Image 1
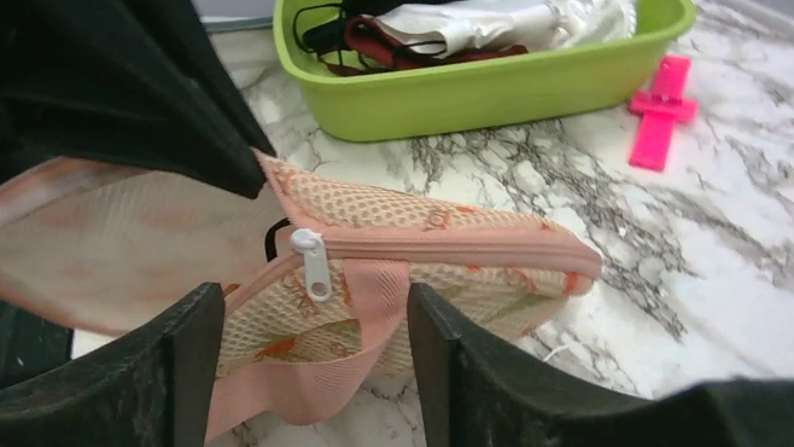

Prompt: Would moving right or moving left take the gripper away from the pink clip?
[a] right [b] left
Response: b

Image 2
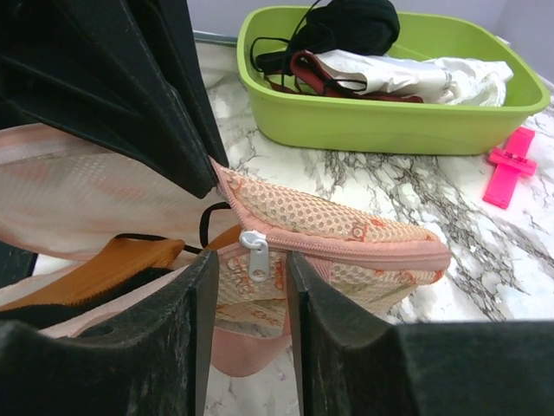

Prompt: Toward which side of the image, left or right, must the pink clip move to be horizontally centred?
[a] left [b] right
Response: a

